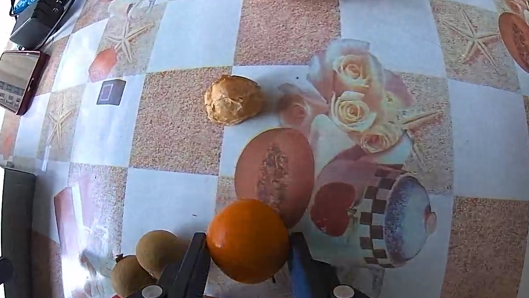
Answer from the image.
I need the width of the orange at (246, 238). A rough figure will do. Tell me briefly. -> Around 32mm across.
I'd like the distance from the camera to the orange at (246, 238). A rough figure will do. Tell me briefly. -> The depth is 100mm.
